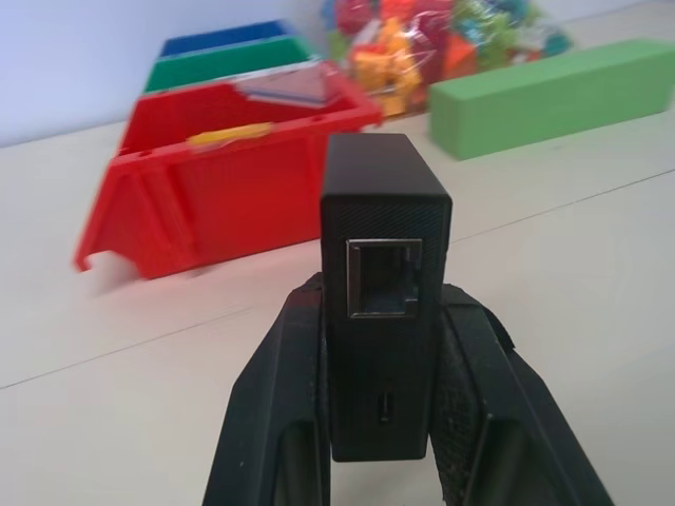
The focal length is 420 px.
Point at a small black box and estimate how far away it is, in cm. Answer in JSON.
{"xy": [385, 205], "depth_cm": 6.4}
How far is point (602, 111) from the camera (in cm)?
36.4
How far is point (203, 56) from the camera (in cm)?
44.3
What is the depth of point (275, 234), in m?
0.28
